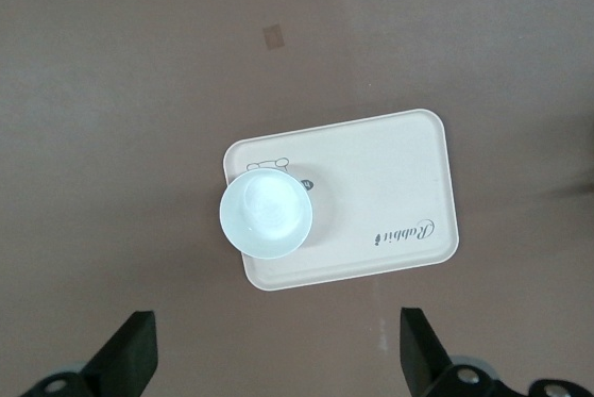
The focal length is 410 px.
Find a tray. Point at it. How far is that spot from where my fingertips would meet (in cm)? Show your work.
Where the fingertips would meet: pixel (280, 317), depth ≈ 16.4 cm
Tray: pixel (374, 177), depth ≈ 57.3 cm
Forward = object depth - fingertip depth = 57.3 - 16.4 = 40.9 cm
Right of the fingertips ≈ 10.5 cm
Down from the fingertips ≈ -4.0 cm
Straight-line distance = sqrt(forward^2 + right^2 + down^2) = sqrt(40.9^2 + 10.5^2 + (-4.0)^2) = 42.4 cm
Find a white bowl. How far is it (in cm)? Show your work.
Location: (266, 207)
Edges: (220, 213), (311, 213)
Size in the image = 311 - 220 = 91 px
Physical size ≈ 11.8 cm
Distance = focal length * physical size / size in the image = 410 * 11.8 / 91 = 53.2 cm
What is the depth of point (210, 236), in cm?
59.0
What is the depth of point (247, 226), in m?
0.56
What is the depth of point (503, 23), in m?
0.55
